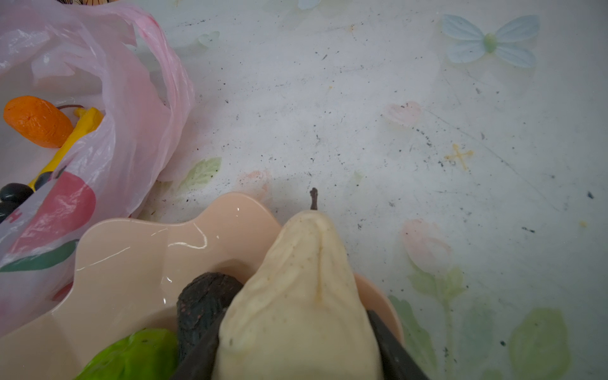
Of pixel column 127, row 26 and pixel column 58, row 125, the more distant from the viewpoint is pixel column 58, row 125.
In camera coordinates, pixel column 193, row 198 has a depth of 21.9 cm.
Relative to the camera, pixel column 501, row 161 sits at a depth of 19.2 cm.
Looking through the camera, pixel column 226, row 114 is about 25.6 cm away.
